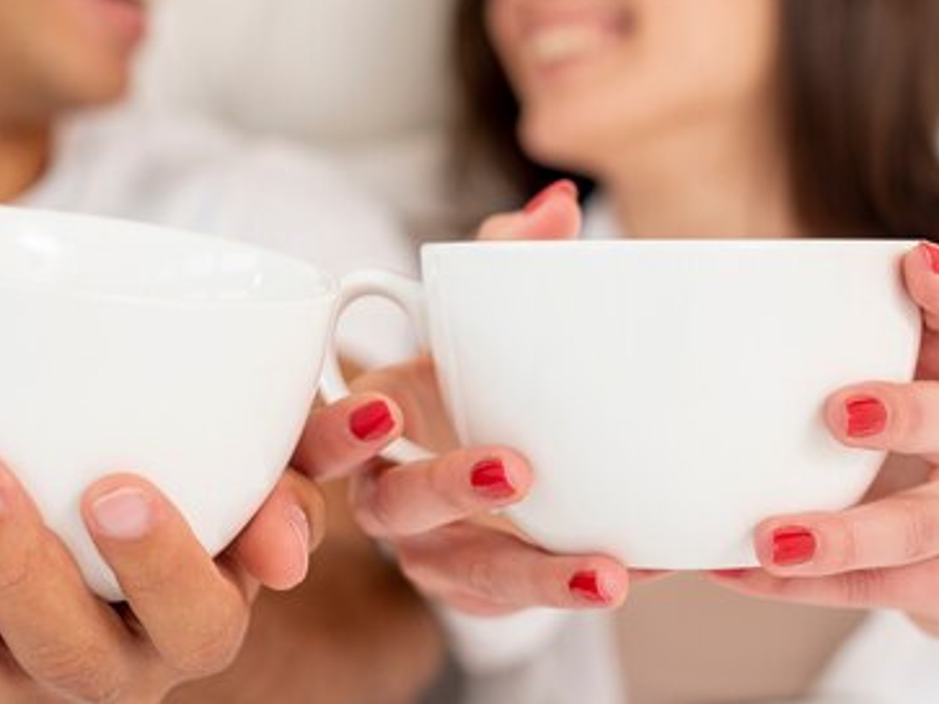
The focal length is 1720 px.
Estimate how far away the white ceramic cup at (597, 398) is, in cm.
53.6
